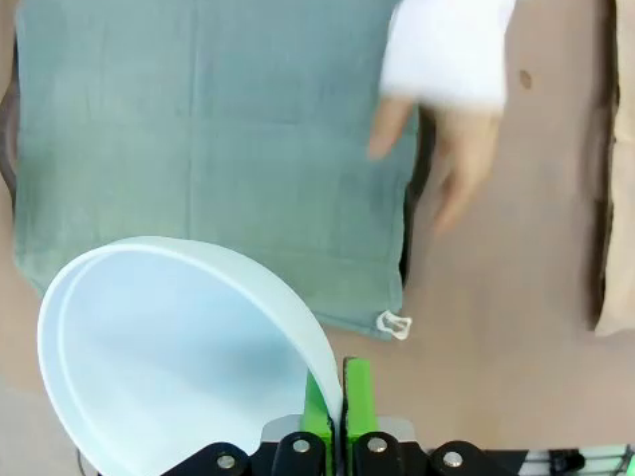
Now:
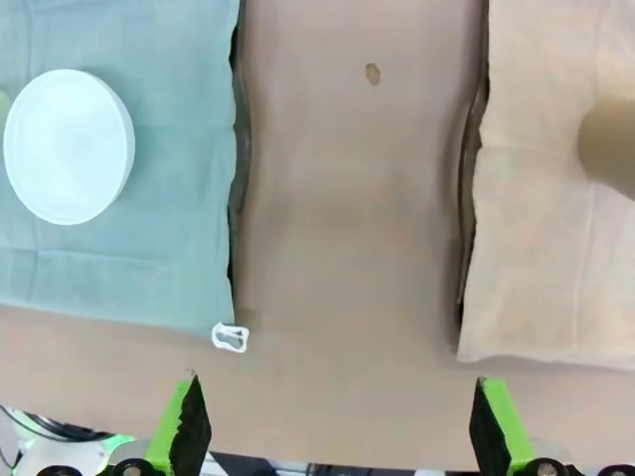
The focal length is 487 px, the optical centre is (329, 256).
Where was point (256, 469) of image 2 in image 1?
hidden
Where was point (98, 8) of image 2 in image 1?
[271, 6]
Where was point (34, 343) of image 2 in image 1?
hidden
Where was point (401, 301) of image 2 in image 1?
[547, 282]
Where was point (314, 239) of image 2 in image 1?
[475, 226]
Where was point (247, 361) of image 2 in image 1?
[406, 347]
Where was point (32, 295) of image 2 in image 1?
hidden
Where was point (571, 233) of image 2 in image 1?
out of view
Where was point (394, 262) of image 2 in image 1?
[542, 246]
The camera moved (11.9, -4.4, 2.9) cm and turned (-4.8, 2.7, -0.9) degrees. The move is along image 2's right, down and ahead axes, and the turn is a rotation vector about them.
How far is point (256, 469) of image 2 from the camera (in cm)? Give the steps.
In image 1: hidden, so can't triangulate
Estimated depth ~ 63.1 cm
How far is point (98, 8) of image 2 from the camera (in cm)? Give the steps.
In image 1: (271, 6)
Lens distortion: too large to triangulate
Estimated depth ~ 31.7 cm
